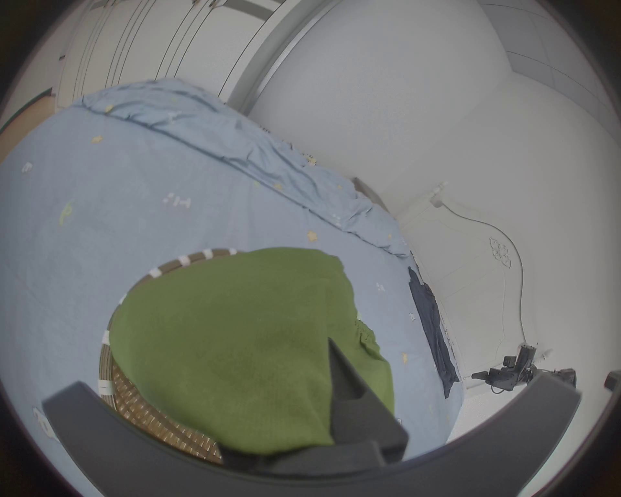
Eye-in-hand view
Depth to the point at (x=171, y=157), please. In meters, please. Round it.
About 0.29 m

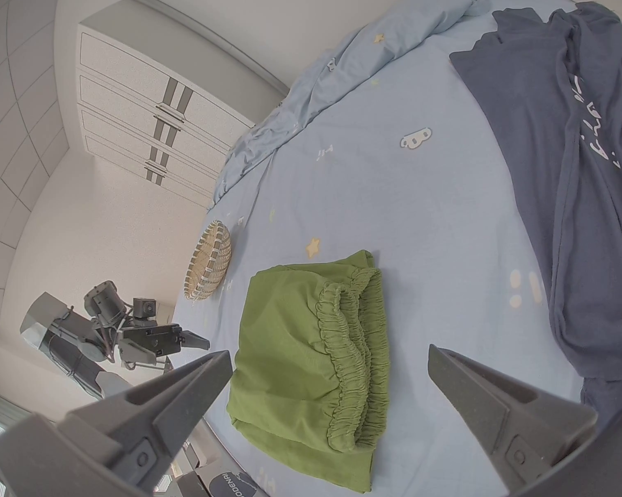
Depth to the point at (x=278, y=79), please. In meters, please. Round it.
About 1.40 m

